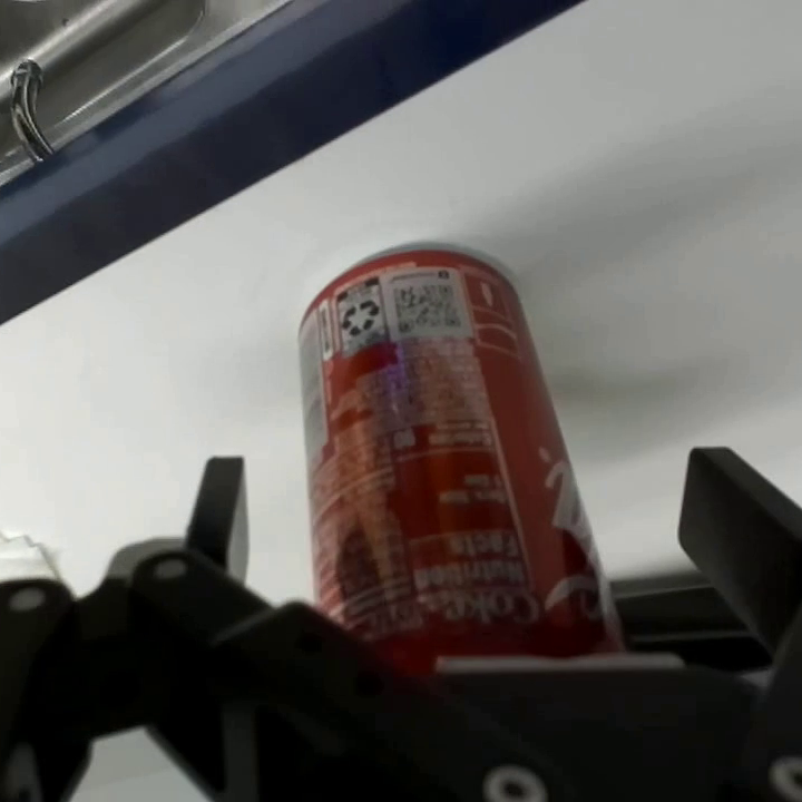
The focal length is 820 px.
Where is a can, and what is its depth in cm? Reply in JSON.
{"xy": [455, 553], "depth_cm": 13.9}
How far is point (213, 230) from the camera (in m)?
0.181
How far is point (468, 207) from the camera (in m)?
0.180
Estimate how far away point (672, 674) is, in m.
0.095
